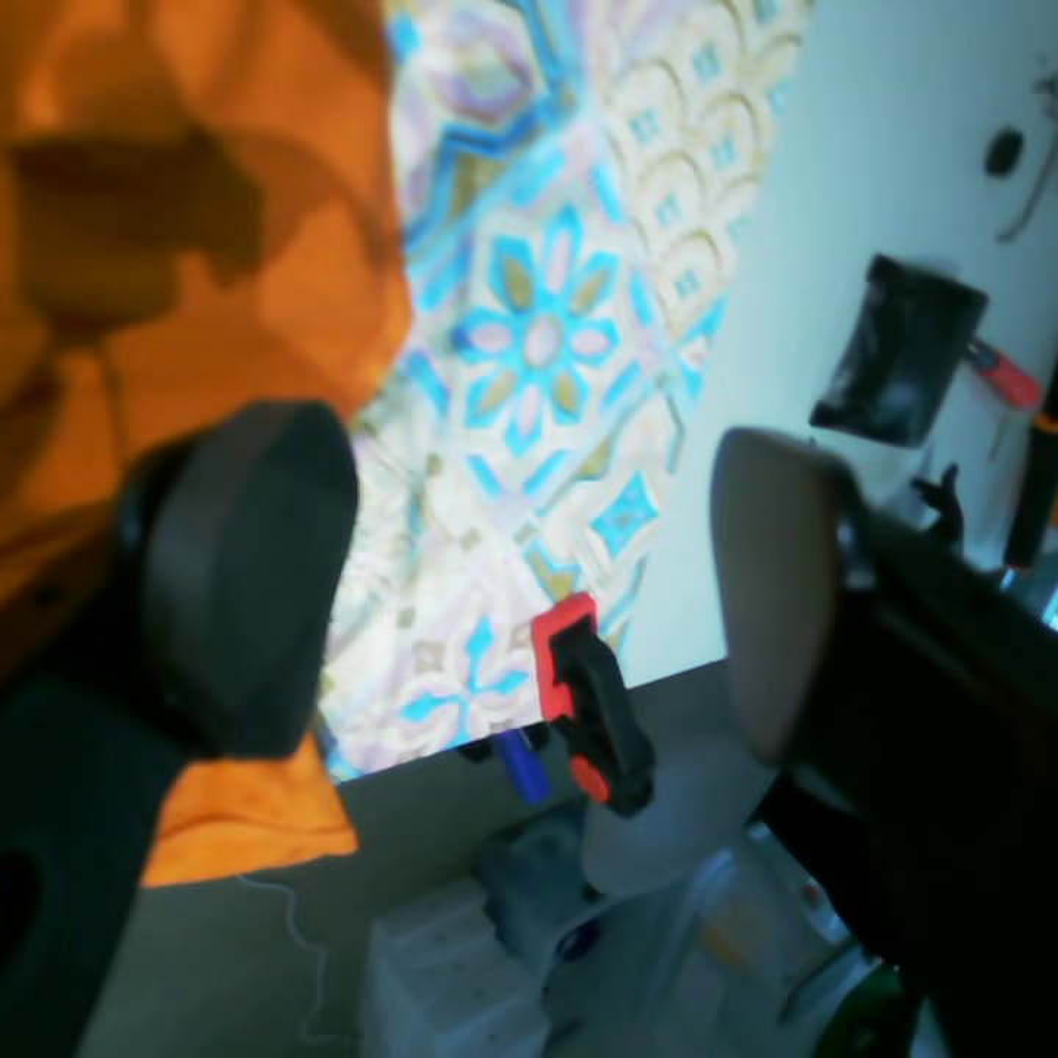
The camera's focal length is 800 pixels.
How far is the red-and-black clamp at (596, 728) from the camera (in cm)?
33.2
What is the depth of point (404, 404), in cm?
22.9
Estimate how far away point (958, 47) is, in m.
0.324
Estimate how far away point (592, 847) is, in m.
1.220
